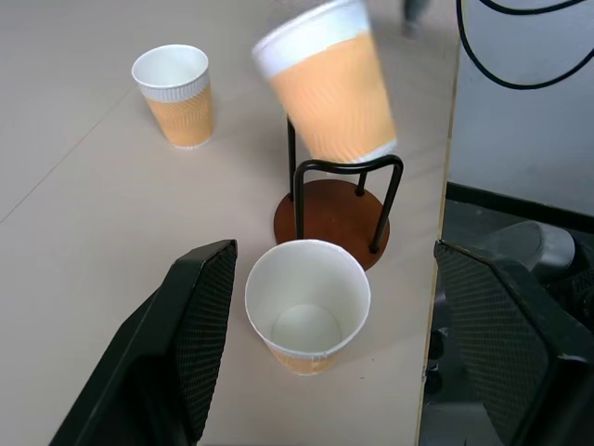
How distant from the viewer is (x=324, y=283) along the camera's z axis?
25.4 cm

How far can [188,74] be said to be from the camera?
37.7cm

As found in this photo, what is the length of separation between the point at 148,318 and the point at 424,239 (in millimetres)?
296

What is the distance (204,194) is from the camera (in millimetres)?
361

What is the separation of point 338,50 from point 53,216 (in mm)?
312

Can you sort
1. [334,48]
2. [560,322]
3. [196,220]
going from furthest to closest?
[196,220]
[334,48]
[560,322]

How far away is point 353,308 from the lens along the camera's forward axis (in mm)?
238

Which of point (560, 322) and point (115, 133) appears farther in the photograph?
point (115, 133)

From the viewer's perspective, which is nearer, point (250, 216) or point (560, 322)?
point (560, 322)

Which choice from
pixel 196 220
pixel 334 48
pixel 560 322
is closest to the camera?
pixel 560 322

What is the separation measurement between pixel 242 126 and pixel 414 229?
0.220m

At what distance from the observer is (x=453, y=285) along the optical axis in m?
0.096

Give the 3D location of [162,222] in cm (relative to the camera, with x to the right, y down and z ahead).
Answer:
(-12.6, -0.2, 34.3)

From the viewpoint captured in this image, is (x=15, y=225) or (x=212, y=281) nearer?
(x=212, y=281)

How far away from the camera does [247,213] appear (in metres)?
0.347

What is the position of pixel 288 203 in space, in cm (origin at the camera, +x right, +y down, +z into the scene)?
(-0.8, -1.9, 34.2)

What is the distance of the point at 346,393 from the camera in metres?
0.257

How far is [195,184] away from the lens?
369 mm

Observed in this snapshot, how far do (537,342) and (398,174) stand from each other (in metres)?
0.193

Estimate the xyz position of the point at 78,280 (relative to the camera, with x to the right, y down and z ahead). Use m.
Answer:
(-0.187, 0.047, 0.309)

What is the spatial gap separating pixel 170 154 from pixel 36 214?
5.52 inches

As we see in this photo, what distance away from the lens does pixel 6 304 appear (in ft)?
0.979

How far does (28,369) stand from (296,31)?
301 mm
